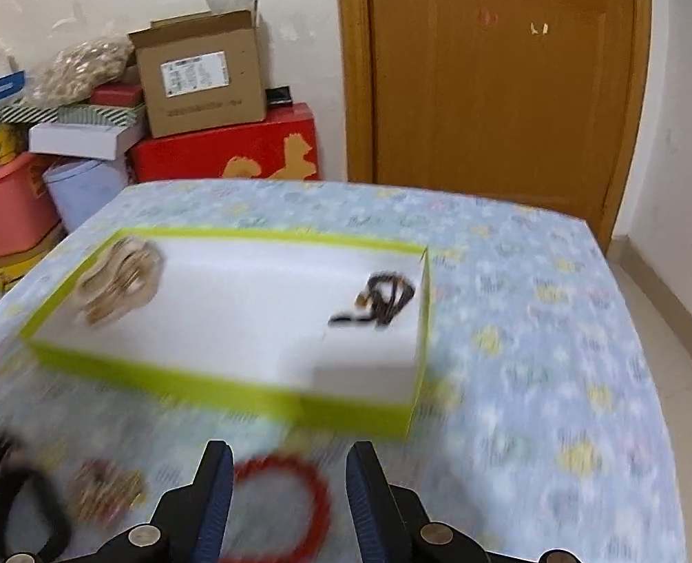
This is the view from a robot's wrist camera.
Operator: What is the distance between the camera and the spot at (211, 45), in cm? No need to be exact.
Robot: about 72 cm
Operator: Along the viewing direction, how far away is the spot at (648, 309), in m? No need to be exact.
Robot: about 1.13 m
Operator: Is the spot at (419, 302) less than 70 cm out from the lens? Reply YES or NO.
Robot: YES
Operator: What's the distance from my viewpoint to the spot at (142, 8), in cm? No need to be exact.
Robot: about 77 cm
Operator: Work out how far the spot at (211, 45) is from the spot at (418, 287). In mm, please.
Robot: about 697 mm
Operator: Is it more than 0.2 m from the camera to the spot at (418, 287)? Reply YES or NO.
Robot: YES
